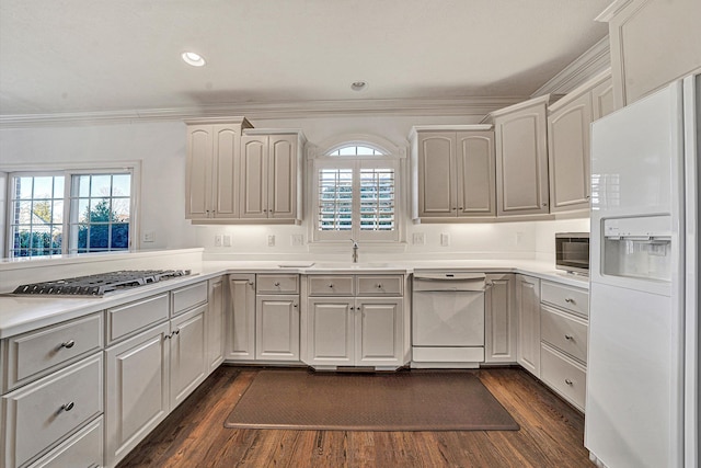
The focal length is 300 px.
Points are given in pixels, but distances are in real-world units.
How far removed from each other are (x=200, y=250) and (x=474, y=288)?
8.84ft

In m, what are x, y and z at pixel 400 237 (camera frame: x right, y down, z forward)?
(0.52, 0.03, 3.17)

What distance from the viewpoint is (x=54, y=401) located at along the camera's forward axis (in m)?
1.13

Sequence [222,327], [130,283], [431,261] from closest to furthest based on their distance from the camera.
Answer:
1. [130,283]
2. [222,327]
3. [431,261]

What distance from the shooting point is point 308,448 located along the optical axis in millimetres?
1663

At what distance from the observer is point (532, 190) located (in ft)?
8.61

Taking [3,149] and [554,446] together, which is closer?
[554,446]

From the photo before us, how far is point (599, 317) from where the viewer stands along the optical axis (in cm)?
140

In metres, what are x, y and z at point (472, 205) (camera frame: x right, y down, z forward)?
(1.16, -0.27, 2.88)

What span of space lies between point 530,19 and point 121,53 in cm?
302

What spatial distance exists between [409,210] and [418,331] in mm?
1248

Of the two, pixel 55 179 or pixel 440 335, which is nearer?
pixel 440 335

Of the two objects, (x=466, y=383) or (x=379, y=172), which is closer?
(x=466, y=383)

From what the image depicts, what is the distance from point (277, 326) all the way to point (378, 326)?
856mm

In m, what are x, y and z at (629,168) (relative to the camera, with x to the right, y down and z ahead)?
(1.16, -0.27, 1.25)

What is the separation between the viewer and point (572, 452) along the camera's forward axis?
165cm

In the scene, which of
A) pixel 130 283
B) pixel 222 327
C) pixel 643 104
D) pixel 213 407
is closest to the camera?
pixel 643 104

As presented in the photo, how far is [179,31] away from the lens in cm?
211

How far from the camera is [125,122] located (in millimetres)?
3373

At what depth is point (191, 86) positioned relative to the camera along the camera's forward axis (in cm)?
286

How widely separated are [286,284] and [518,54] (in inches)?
105

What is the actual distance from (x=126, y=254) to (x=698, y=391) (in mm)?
3032

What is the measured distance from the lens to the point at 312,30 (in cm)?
211
